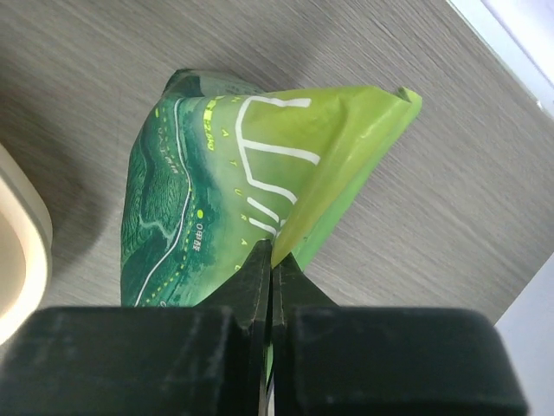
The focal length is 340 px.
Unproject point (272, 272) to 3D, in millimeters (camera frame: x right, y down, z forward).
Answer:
(-2, 20, 105)

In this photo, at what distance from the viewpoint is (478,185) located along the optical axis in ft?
1.19

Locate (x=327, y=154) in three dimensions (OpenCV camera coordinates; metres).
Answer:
(0.017, -0.018, 0.114)

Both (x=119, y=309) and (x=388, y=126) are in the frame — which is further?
(x=388, y=126)

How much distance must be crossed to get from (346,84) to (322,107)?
0.21 m

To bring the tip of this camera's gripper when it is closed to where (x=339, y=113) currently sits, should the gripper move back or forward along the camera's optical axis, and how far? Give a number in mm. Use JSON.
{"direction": "back", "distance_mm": 37}

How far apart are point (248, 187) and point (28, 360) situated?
0.12m

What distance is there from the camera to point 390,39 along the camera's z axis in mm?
305

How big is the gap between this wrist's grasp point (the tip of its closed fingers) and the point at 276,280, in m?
0.05

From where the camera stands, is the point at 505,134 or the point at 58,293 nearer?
the point at 58,293

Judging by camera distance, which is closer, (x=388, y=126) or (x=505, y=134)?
(x=388, y=126)

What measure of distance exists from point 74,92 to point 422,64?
1.003ft

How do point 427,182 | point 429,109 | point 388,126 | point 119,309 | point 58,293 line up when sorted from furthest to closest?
point 427,182, point 429,109, point 58,293, point 388,126, point 119,309

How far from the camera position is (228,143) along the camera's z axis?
0.489 ft

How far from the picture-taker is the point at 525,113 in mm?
353

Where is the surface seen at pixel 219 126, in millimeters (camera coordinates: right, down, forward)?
(-26, -36, 150)

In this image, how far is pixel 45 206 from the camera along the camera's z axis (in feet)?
0.88

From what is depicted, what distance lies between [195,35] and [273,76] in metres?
0.07

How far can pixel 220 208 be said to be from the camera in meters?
0.16

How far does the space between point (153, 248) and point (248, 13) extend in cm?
20.7

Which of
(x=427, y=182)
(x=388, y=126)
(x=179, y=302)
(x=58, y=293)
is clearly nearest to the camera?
(x=388, y=126)

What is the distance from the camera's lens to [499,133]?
353 mm

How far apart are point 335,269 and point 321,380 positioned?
1.097 ft

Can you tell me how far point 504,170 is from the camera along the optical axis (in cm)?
36.6

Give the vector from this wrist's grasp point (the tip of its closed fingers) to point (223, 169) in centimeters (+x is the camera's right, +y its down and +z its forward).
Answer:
(-2.2, -3.5, 0.6)

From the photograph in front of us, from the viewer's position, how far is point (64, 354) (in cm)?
3.1

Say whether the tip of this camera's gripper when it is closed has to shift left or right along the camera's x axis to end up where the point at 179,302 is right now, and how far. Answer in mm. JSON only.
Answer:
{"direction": "left", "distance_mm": 47}
